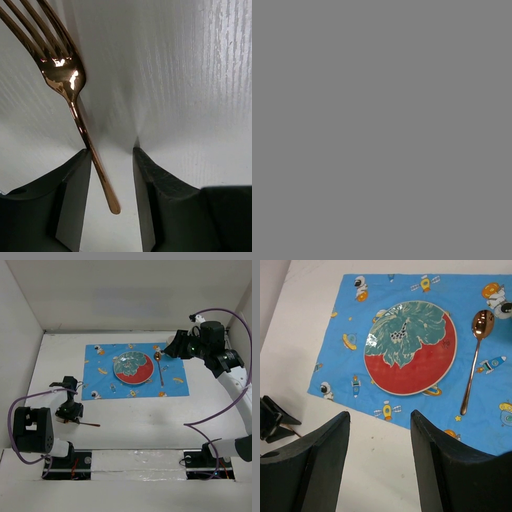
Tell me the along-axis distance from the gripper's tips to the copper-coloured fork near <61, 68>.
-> 0.7 cm
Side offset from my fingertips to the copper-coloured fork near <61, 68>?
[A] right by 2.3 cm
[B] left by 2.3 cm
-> B
